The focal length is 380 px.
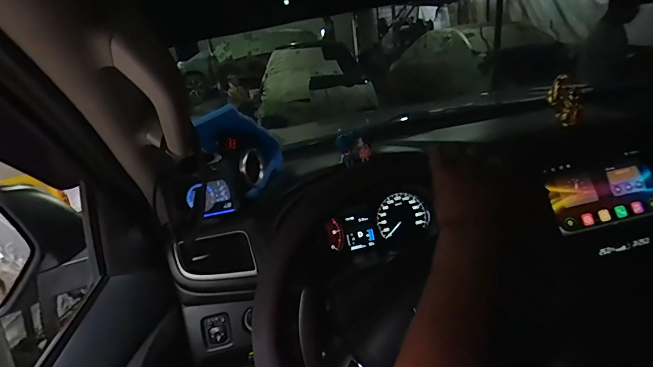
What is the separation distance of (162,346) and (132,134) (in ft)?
1.09

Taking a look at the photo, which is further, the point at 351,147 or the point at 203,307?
the point at 203,307

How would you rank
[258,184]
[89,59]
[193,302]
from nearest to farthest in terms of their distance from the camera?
[89,59], [193,302], [258,184]

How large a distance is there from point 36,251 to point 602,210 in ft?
2.80

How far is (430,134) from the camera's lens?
0.89 metres

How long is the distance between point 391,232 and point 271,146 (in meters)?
0.28

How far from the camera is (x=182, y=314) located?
1.921 feet

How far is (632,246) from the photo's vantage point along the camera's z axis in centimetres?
60.0

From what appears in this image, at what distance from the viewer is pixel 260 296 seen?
0.41 metres

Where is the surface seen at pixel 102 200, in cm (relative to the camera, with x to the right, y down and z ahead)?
(-31.0, 2.4, 53.0)

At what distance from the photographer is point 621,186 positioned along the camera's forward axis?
617mm

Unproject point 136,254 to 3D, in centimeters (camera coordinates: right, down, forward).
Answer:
(-28.0, 10.5, 56.5)

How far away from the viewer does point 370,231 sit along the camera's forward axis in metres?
0.71

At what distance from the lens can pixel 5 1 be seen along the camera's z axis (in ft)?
0.59

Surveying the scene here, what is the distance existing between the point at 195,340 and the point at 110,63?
1.488ft

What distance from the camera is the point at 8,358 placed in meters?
1.02

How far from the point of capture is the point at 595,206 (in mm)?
600

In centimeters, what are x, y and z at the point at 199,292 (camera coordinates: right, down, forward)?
(-19.8, 16.9, 59.4)

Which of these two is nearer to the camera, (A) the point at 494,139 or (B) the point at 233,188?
(B) the point at 233,188

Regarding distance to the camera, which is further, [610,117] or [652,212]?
[610,117]

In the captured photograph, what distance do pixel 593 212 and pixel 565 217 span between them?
44mm

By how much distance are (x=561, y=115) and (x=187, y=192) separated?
2.088 feet

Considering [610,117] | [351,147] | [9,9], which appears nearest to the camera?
[9,9]
